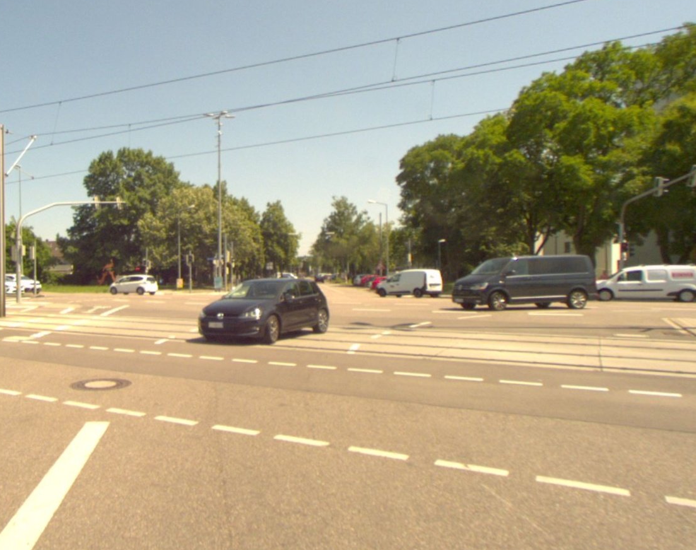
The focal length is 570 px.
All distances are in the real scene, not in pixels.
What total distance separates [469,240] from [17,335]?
239ft

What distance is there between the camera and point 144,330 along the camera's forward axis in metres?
16.1

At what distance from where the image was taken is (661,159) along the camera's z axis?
38.7 m

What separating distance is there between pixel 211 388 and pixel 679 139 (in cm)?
3699

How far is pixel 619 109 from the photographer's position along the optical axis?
4473cm

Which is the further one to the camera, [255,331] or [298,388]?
[255,331]

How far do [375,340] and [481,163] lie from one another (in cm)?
3339

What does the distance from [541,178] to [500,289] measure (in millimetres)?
28926

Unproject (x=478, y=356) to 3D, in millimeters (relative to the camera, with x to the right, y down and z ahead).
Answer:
(2333, 1612, 12554)

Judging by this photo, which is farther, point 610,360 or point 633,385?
point 610,360

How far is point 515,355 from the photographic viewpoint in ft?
42.0

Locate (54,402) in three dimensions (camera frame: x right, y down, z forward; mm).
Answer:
(-3807, 1680, 6745)

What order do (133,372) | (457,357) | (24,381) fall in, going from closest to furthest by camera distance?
(24,381)
(133,372)
(457,357)

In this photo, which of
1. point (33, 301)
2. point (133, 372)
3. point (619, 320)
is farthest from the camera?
point (33, 301)

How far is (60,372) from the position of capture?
8902mm

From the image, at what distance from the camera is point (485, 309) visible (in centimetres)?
2356

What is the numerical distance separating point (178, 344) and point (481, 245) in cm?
7134

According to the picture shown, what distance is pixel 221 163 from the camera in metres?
45.2

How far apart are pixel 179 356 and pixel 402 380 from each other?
4.38 meters

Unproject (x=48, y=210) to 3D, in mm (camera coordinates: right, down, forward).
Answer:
(-16955, -3712, 29335)

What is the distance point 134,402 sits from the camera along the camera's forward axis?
7.04 metres

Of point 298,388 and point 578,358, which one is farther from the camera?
point 578,358

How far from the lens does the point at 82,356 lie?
10.6 m
